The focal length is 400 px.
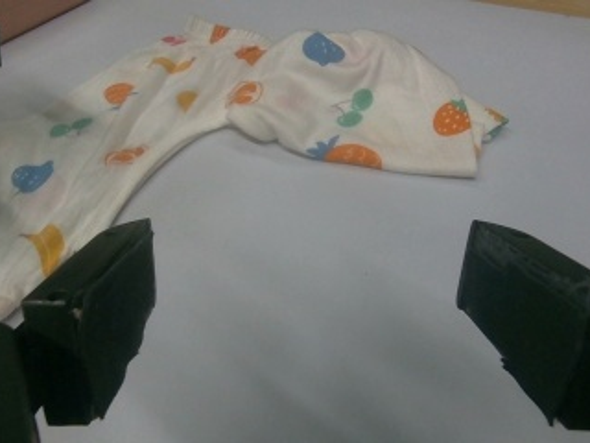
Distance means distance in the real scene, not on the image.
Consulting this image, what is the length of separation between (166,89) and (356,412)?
0.257 m

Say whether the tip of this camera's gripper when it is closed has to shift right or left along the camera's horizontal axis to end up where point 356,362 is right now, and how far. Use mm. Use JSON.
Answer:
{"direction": "right", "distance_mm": 24}

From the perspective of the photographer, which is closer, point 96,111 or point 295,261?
point 295,261

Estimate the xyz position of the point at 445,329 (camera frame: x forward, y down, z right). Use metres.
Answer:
(0.175, 0.046, 0.063)

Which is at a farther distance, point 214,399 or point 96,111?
point 96,111

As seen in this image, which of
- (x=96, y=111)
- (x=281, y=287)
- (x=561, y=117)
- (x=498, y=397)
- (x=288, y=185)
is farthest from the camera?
(x=96, y=111)

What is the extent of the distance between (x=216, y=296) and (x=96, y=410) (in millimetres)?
126

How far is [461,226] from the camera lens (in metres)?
0.209

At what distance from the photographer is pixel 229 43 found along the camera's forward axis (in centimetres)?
33.1

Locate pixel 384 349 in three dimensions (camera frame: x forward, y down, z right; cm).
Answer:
(17.0, 5.3, 3.7)

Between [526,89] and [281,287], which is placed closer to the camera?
[281,287]

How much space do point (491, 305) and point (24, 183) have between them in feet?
0.893

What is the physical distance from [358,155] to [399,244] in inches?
2.46

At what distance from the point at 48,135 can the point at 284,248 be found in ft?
0.664

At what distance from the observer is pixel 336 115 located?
0.258 meters

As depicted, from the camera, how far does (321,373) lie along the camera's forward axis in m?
0.165

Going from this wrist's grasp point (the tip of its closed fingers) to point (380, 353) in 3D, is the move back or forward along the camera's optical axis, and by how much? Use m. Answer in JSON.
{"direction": "forward", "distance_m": 0.057}

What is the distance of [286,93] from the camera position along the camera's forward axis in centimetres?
25.9

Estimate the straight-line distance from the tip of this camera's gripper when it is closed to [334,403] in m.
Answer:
0.080

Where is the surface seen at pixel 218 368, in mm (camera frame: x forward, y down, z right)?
(168, 62, -33)

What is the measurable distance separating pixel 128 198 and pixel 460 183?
191mm

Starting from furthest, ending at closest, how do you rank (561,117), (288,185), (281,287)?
(561,117), (288,185), (281,287)

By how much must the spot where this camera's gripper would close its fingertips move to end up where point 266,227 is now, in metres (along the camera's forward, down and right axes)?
(0.102, -0.003, -0.016)

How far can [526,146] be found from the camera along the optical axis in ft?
0.795

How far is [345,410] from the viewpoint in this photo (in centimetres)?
15.6

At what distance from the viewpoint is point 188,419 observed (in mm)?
156

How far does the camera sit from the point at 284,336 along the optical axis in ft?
0.577
